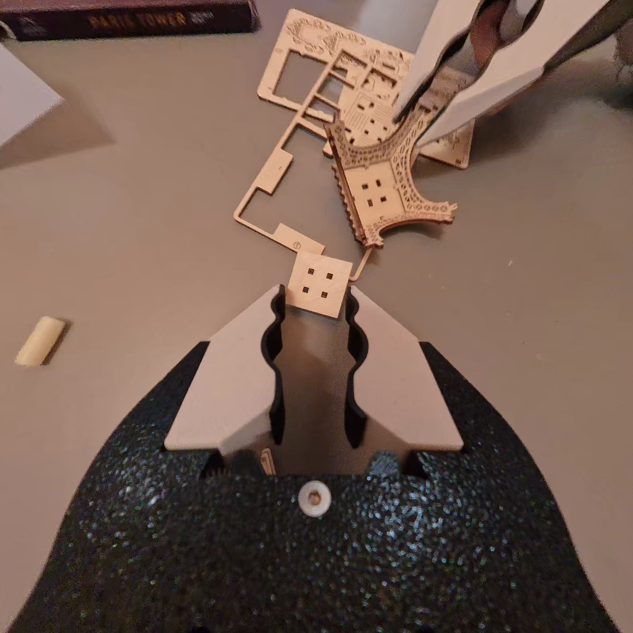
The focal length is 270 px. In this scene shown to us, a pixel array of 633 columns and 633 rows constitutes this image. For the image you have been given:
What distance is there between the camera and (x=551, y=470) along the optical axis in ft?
0.557

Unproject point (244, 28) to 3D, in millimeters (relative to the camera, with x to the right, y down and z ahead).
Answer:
(-54, -216, 200)

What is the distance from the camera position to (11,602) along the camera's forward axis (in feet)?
0.400

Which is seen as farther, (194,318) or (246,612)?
(194,318)

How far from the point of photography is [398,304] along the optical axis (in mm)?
178

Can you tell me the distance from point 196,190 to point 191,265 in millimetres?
52

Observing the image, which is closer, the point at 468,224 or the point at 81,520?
the point at 81,520

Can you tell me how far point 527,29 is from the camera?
133mm

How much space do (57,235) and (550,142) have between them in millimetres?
372

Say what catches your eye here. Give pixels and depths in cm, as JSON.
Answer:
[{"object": "grey table", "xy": [137, 239], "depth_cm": 16.2}, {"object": "square plate", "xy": [320, 286], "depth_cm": 14.9}]

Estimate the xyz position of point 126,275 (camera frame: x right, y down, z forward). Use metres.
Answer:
(-0.113, -0.024, 0.157)

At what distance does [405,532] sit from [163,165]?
220 mm

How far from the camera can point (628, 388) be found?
18.9cm

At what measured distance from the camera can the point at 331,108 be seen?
0.201 meters

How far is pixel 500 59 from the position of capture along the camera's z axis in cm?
13.8

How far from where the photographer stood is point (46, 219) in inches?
6.18

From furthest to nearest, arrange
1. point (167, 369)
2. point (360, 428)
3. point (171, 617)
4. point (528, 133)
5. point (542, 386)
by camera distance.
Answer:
point (528, 133), point (542, 386), point (167, 369), point (360, 428), point (171, 617)

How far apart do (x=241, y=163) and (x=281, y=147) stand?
0.031 meters
